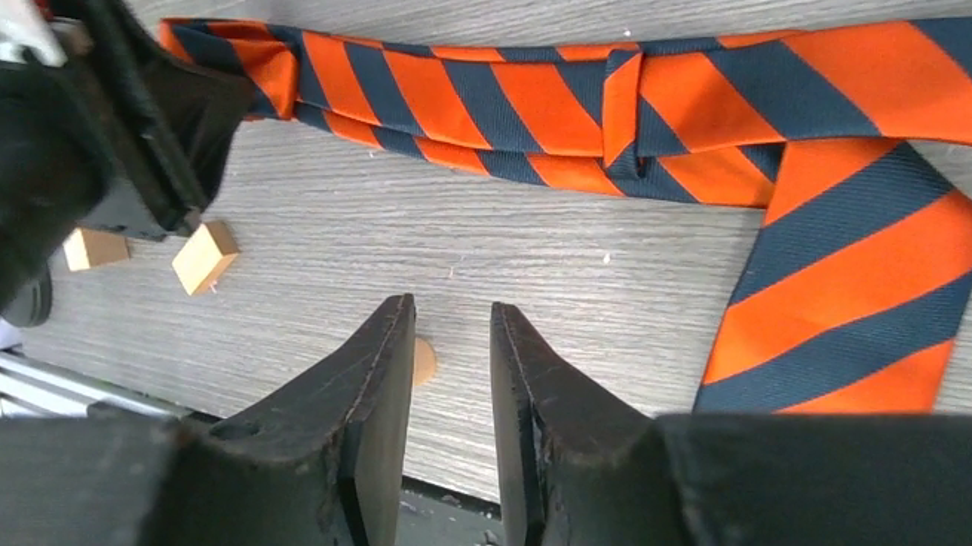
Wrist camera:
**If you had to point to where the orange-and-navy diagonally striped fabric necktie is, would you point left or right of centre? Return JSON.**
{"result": "right"}

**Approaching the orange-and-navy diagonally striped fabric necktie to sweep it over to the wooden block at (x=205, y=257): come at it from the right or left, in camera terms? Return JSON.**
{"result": "right"}

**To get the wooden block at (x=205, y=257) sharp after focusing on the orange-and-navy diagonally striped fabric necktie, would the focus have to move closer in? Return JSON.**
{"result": "no"}

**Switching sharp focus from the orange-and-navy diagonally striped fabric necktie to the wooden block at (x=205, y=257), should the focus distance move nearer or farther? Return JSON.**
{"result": "farther"}

